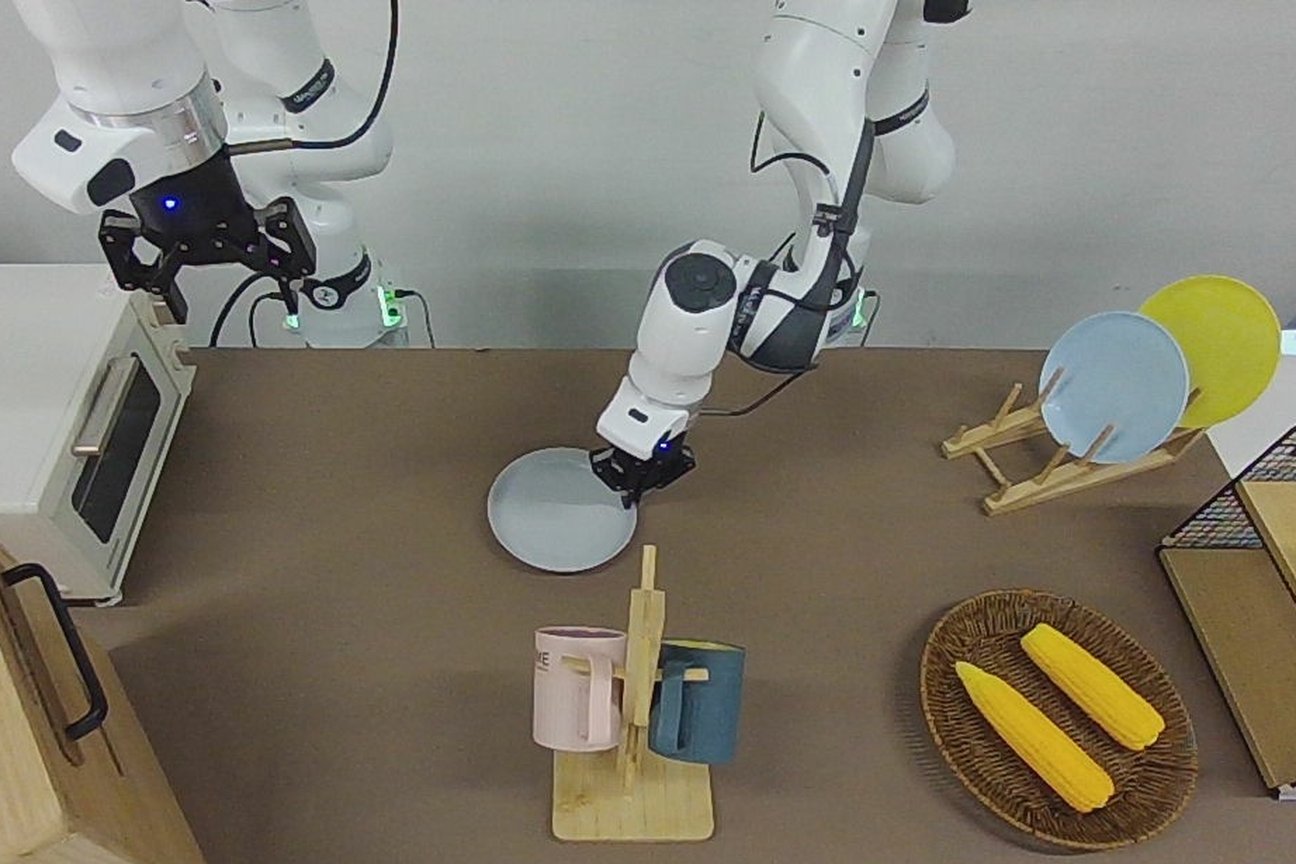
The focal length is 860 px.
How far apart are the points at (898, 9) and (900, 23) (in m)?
0.022
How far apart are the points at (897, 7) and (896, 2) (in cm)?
0.5
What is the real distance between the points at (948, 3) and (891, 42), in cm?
15.9
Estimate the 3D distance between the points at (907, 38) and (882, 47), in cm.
2.8
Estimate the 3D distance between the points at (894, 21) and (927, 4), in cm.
4.3
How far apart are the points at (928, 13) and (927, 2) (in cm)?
1.1
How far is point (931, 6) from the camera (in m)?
0.840
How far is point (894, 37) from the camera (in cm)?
98.2
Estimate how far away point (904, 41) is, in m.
0.987
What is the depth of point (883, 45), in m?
0.994
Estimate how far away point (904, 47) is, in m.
0.995
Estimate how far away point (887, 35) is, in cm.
98.4
